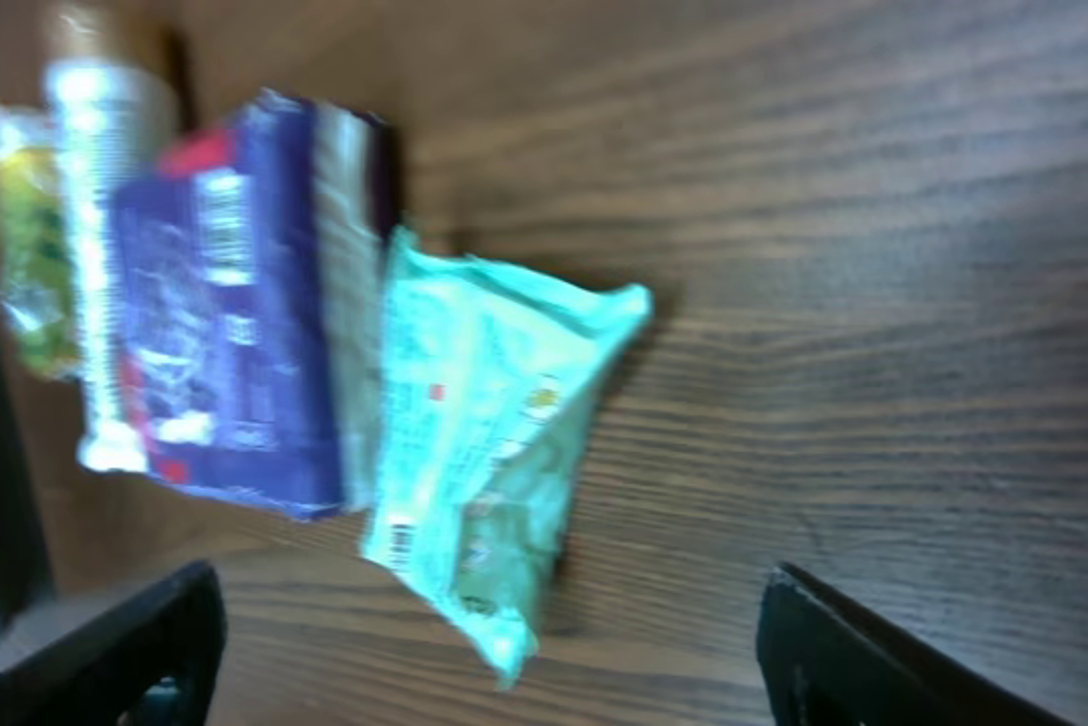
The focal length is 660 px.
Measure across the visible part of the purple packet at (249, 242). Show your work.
Physical size ≈ 13.0 cm
Endpoints: (234, 501), (258, 100)
Size in the image = √((258 - 234)² + (501 - 100)²) = 402 px
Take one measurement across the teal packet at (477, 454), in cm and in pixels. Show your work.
Physical size ≈ 10.4 cm
Endpoints: (440, 611), (523, 268)
Size in the image = √((523 - 440)² + (611 - 268)²) = 353 px
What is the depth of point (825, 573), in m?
0.16
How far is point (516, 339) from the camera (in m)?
0.17
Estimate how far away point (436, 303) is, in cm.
18.3
